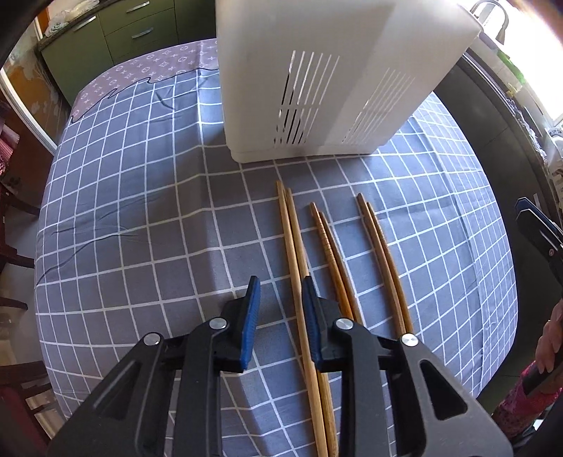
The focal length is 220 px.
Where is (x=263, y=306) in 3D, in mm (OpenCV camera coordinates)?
(-10, 48, 131)

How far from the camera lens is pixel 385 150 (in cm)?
18.7

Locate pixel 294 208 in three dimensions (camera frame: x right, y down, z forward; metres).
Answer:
(0.010, -0.016, 0.152)

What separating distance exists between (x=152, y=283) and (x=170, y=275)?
0.049 feet

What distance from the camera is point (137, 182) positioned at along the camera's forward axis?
0.468 feet

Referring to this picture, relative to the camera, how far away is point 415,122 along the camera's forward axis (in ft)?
0.691

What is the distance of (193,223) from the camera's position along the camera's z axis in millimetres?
140

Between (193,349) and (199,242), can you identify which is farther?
(199,242)

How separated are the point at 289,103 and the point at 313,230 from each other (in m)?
0.085

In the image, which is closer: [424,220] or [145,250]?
[145,250]

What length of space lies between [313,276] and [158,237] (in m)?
0.110

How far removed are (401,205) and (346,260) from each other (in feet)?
0.252

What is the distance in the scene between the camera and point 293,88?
0.094 meters

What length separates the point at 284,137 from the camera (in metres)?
0.135

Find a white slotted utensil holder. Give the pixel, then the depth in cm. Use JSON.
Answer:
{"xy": [317, 88], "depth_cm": 9.5}

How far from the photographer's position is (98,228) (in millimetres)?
127

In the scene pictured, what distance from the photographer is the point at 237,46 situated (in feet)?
0.205

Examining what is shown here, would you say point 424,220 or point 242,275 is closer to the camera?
point 242,275
